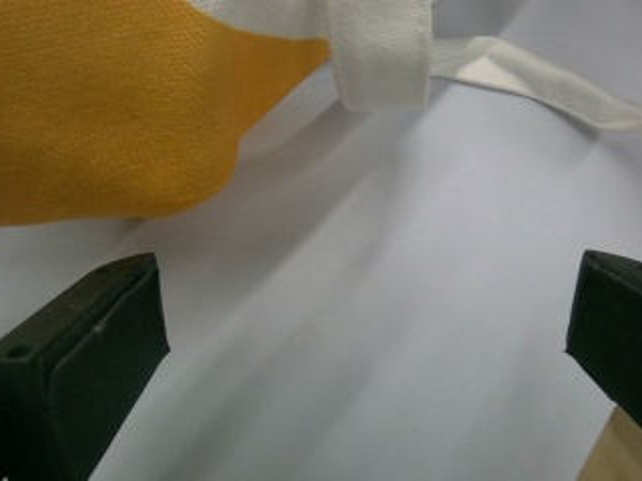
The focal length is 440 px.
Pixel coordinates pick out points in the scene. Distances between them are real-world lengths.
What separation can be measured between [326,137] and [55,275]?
0.108 metres

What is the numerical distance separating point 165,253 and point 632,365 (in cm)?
13.0

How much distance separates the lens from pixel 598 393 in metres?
0.148

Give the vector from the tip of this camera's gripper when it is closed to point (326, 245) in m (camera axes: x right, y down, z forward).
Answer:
(-0.008, -0.006, 0.042)

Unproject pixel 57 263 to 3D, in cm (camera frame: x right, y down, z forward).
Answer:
(-8.5, 0.7, 14.0)

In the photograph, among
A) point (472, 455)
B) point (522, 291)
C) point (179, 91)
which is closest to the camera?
point (179, 91)

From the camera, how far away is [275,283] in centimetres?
14.8

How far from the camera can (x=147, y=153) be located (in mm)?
89

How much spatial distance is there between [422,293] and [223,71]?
0.101 m

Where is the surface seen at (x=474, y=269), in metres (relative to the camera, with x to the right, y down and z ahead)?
(0.057, 0.011, 0.161)

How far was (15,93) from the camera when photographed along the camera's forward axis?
73mm

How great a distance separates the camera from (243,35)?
9.1 centimetres

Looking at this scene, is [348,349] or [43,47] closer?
[43,47]

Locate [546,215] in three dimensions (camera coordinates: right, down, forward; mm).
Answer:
(91, -10, 175)

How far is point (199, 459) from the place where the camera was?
0.123 metres

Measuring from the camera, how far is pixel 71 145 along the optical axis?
0.082 m

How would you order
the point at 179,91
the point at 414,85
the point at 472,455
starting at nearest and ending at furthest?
the point at 179,91, the point at 414,85, the point at 472,455

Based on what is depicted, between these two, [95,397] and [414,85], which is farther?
[414,85]

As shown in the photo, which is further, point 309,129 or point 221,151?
point 309,129

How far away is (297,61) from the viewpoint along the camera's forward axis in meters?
0.116

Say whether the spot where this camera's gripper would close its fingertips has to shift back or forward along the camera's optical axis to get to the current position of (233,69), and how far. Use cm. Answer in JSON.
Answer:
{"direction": "back", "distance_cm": 2.0}

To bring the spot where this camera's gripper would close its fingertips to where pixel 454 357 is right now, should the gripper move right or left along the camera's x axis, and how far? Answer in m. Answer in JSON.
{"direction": "right", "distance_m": 0.035}

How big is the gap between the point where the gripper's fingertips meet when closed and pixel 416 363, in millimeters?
49

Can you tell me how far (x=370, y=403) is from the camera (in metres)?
0.136

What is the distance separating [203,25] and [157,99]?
0.054 ft

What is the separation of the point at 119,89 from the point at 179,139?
0.014 m

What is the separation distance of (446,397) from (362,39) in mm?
110
